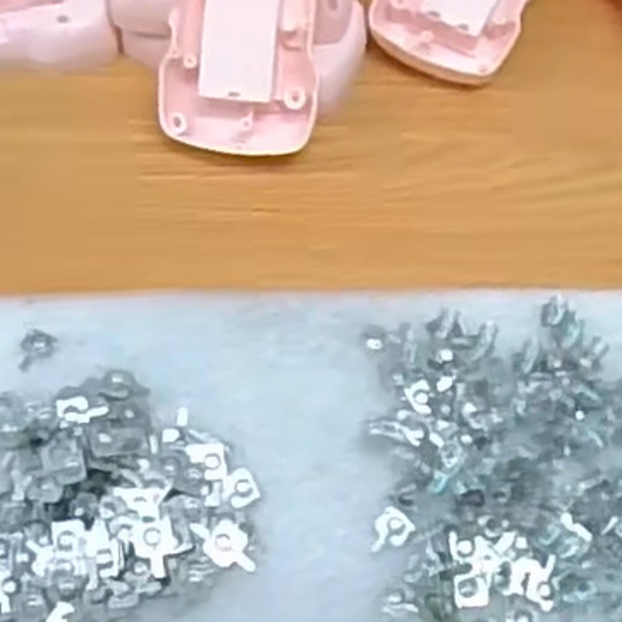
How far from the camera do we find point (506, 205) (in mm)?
403

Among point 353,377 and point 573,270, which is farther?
point 573,270

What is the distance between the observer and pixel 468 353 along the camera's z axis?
33.5 centimetres

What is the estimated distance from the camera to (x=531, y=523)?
304mm

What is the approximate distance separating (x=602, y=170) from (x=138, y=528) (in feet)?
0.740

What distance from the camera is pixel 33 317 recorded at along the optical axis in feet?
1.100

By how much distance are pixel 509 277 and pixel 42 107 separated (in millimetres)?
178

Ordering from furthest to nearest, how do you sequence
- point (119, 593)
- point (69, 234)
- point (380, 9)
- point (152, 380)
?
point (380, 9)
point (69, 234)
point (152, 380)
point (119, 593)

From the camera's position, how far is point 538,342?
0.339 m

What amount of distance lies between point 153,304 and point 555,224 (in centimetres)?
15.5

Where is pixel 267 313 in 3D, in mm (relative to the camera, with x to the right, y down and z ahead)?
(-14, 1, 344)

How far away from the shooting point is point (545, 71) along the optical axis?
430 mm

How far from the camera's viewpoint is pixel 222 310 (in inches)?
13.55

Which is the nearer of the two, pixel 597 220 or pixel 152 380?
pixel 152 380

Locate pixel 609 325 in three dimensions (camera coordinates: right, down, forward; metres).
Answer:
(0.097, 0.005, 0.349)

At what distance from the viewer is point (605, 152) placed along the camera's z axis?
16.22 inches

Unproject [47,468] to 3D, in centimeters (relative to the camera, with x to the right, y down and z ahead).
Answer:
(-7.3, 4.4, 29.9)

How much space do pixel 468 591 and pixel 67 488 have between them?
113 mm

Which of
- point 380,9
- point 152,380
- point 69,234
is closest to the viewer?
point 152,380

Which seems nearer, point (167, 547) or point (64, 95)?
point (167, 547)

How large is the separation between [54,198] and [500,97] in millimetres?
173

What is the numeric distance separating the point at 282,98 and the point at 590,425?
153 mm

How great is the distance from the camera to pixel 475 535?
0.298 m
